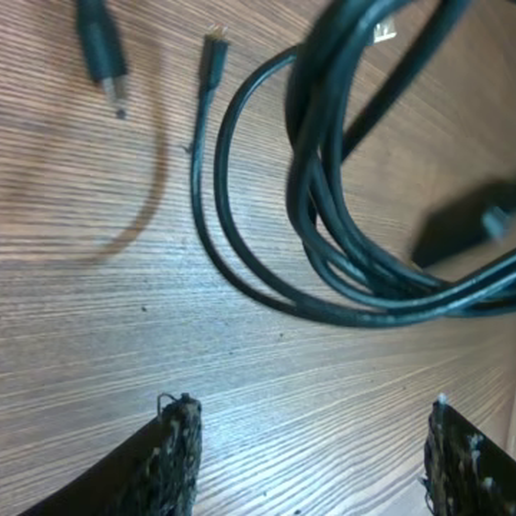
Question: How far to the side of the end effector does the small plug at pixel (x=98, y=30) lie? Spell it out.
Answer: Four inches to the left.

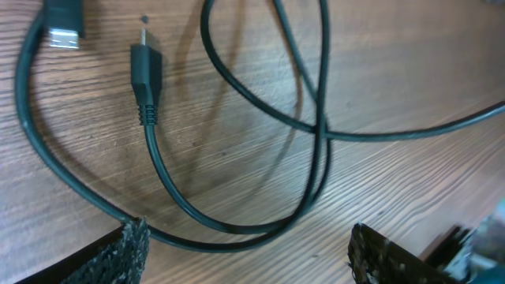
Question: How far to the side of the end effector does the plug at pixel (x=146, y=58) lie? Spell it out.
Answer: Two inches to the left.

